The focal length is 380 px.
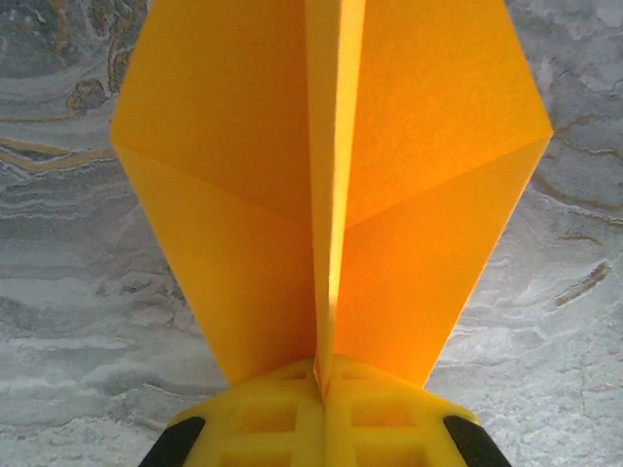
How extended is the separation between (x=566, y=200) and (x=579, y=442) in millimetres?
90

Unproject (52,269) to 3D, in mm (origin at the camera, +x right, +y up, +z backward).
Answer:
(-65, -9, -93)

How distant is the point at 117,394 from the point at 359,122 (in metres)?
0.092

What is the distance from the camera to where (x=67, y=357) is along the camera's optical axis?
9.6 cm

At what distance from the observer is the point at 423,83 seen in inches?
2.70

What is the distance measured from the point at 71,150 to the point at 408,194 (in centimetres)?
7.9

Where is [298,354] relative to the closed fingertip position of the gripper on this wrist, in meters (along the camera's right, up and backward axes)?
(-0.005, 0.009, 0.011)

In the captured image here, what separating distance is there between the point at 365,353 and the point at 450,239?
0.031 meters

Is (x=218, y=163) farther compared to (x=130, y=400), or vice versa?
(x=130, y=400)

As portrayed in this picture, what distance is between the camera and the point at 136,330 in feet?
0.325

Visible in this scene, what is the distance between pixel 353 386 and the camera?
0.073 m

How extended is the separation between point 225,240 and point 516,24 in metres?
0.108

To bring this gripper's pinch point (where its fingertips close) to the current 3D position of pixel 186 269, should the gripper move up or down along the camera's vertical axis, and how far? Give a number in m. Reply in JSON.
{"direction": "up", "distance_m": 0.028}

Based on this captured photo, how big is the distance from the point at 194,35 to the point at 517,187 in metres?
0.068

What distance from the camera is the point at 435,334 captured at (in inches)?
3.39

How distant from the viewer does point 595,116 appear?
12.3 centimetres

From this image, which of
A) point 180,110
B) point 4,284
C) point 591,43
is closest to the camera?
point 180,110

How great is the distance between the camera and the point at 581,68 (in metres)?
0.120

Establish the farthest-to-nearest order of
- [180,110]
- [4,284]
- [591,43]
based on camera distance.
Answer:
1. [591,43]
2. [4,284]
3. [180,110]

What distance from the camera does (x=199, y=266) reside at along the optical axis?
3.00 inches

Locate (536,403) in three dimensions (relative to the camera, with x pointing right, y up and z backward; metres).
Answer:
(0.077, -0.059, -0.133)

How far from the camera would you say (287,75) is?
0.062 metres

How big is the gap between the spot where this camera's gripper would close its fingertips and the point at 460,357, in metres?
0.055

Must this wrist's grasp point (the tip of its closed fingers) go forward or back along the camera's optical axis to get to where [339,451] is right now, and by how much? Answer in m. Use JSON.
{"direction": "back", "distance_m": 0.039}

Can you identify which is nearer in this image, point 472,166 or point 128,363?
point 472,166

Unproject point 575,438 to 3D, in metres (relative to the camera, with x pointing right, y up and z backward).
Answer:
(0.095, -0.075, -0.139)

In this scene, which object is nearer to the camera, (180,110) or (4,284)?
(180,110)
